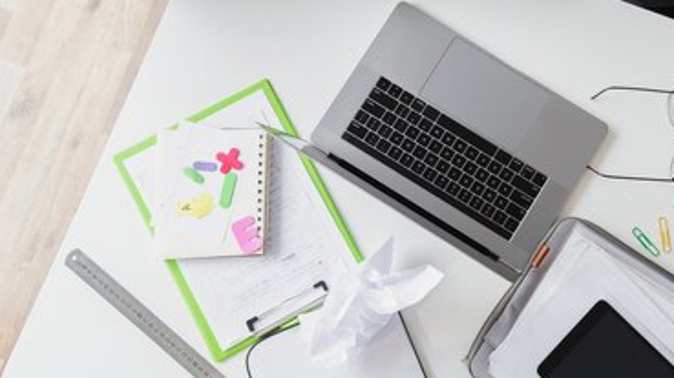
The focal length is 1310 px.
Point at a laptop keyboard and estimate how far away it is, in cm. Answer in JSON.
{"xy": [444, 157], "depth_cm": 186.4}
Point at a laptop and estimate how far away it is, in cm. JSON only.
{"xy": [457, 141], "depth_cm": 186.2}
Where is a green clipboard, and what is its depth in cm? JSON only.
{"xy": [176, 265], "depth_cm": 185.7}
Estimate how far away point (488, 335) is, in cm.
182.8
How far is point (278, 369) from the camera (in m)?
1.822
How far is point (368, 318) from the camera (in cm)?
179.8
